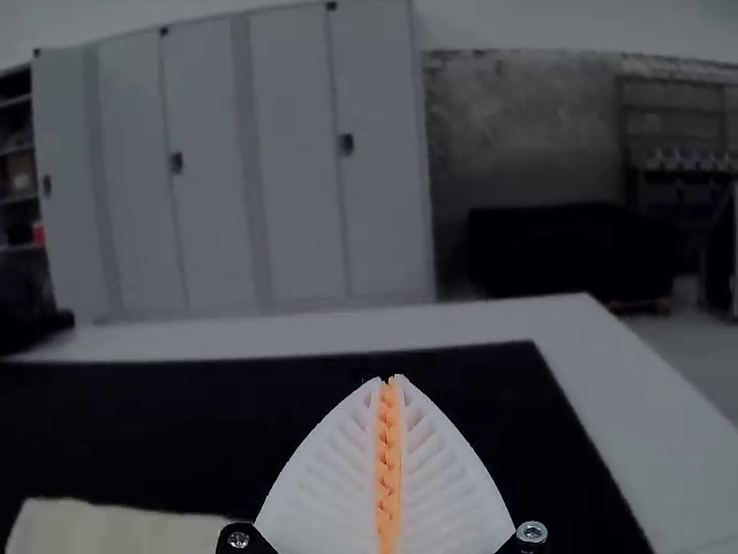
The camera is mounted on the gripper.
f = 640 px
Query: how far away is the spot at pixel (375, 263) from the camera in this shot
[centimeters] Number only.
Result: 354.7
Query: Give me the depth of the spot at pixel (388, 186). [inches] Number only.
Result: 135.8
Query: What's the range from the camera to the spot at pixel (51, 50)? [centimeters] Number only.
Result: 303.4
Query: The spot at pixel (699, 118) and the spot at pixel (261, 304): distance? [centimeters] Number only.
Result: 310.8
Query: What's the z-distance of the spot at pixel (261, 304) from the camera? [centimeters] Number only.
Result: 365.3
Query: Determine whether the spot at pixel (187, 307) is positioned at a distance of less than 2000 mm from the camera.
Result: no
